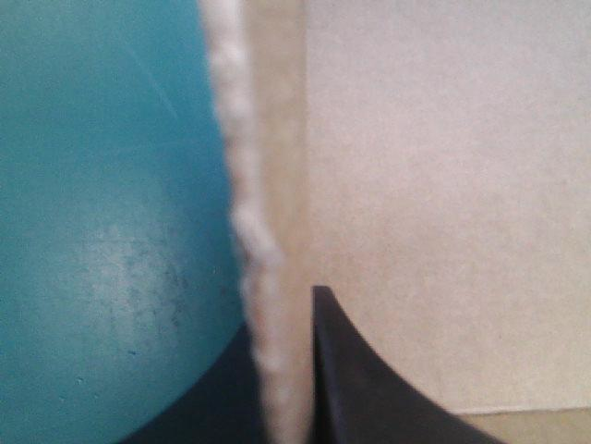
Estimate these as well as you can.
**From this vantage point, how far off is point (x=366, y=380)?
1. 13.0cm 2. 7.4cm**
2

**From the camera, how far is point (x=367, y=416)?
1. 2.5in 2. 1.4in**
1

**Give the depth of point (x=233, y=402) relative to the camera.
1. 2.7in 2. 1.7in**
1

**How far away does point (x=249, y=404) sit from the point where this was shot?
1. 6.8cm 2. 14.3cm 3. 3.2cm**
1

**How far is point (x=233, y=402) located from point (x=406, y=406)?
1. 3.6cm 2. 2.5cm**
2

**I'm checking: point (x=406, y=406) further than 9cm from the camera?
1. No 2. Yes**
1

